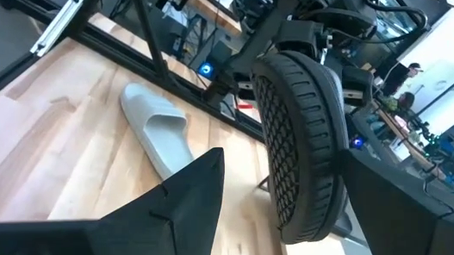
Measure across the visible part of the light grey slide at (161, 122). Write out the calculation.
True span ≈ 10.2 cm
Opposite edges: (137, 137), (182, 111)
Span in pixels = √((182 - 137)² + (137 - 111)²) = 52 px
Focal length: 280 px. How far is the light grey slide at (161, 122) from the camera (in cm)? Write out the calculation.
Distance from the camera = focal length · true span / span in pixels = 280 · 10.2 / 52 = 54.9 cm
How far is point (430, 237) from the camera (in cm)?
6.1
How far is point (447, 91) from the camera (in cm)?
414.5
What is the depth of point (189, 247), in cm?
6.9
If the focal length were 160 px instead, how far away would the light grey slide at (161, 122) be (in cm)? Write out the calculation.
Distance from the camera = focal length · true span / span in pixels = 160 · 10.2 / 52 = 31.4 cm
